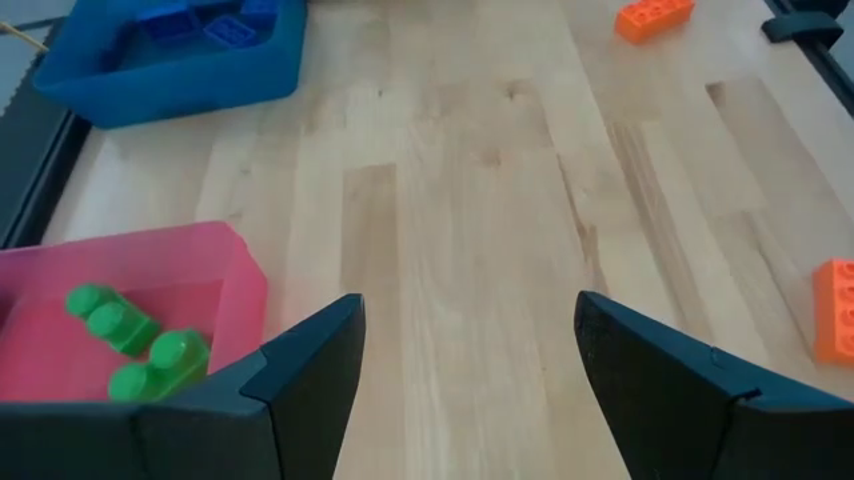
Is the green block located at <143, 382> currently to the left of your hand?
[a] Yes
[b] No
a
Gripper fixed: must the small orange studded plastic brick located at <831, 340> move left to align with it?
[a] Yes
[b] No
a
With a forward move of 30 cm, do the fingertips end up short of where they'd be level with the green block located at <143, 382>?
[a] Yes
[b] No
b
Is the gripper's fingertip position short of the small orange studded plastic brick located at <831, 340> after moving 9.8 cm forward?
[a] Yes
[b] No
a
